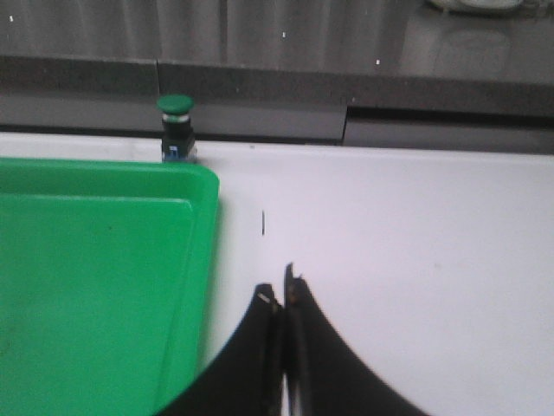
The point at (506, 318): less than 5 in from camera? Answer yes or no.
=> no
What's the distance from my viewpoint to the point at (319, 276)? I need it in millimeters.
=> 345 mm
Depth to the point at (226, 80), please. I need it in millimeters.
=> 489 mm
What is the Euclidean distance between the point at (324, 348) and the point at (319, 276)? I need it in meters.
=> 0.269 m
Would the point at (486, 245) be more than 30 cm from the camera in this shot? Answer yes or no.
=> yes
